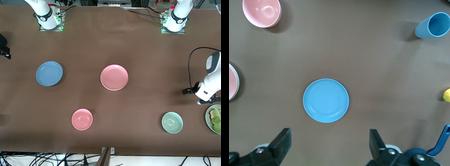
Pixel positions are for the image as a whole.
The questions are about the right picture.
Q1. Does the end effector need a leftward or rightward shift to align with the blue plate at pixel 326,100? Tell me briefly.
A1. Hmm, left.

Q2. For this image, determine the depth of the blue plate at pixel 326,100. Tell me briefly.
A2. About 23.6 in from the camera.

